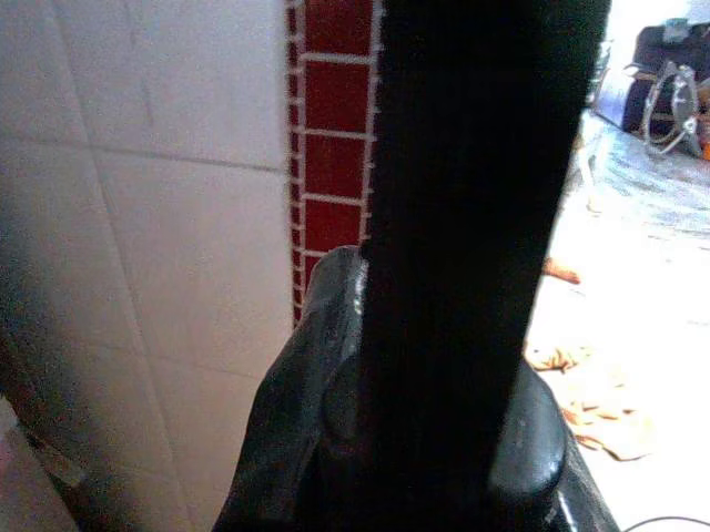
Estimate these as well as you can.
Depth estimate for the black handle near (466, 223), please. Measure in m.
0.052m

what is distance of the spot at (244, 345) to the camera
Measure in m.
0.438m

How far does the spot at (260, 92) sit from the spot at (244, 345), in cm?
24.1cm

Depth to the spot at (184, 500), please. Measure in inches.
24.8in

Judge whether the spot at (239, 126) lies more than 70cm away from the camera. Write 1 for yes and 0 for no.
0

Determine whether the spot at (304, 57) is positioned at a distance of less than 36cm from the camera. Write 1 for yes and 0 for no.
1

